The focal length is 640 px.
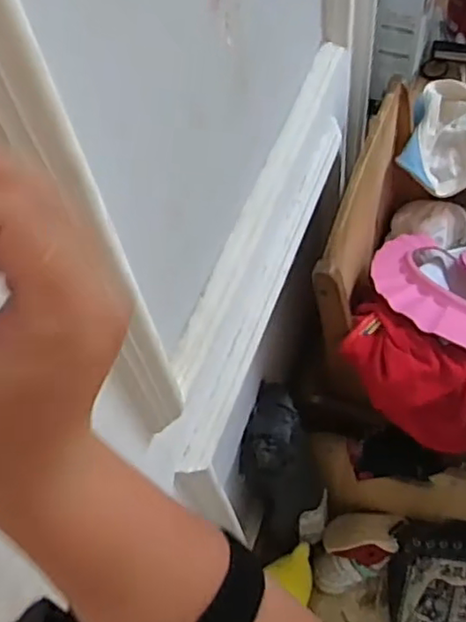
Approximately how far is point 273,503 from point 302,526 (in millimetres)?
131

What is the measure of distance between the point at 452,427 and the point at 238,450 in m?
0.276

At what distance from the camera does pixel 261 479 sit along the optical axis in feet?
2.830

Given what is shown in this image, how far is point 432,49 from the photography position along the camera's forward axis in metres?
1.088

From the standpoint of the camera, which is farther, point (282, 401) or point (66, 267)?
point (282, 401)

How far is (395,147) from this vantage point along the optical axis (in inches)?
37.00

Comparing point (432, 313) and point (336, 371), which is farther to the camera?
point (336, 371)

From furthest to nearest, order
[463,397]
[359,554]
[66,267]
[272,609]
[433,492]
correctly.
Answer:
[359,554] → [433,492] → [463,397] → [272,609] → [66,267]

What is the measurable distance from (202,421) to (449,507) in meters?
0.494

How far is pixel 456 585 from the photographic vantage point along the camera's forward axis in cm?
95.3

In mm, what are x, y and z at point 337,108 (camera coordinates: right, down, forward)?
(148, -278, 875)

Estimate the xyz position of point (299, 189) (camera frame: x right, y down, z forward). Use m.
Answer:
(0.083, -0.146, 0.768)

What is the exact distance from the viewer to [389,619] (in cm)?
100.7

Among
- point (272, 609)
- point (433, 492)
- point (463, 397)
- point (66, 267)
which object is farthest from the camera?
point (433, 492)

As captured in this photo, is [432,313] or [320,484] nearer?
[432,313]

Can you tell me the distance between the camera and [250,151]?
21.86 inches

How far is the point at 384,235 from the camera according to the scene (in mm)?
1038

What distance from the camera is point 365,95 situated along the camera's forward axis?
0.946 meters

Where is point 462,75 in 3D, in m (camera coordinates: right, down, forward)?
(0.395, -0.402, 1.066)

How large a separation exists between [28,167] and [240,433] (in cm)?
64.7

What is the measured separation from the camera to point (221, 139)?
493 millimetres

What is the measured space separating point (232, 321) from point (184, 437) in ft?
0.419

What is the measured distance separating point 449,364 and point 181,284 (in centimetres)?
41.8
